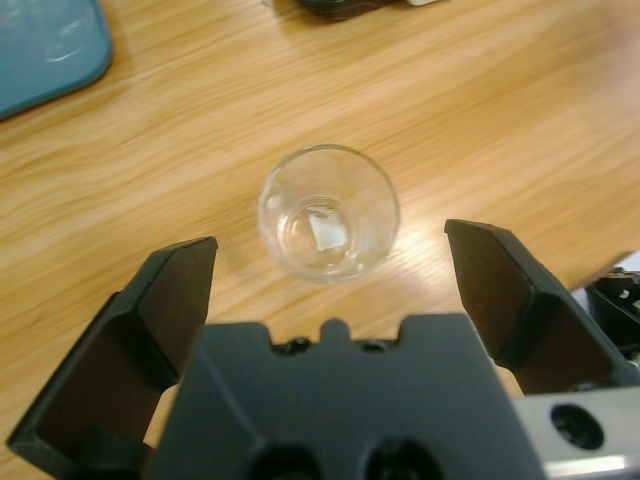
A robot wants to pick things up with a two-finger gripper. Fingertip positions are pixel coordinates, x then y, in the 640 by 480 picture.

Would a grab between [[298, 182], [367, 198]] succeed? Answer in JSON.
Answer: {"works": false, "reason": "too_narrow"}

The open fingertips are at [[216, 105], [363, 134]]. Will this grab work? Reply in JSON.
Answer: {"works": false, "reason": "misses"}

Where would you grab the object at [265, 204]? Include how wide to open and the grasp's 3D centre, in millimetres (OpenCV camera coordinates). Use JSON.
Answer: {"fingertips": [[251, 196], [399, 200]], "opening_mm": 89, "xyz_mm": [0, -36, 178]}

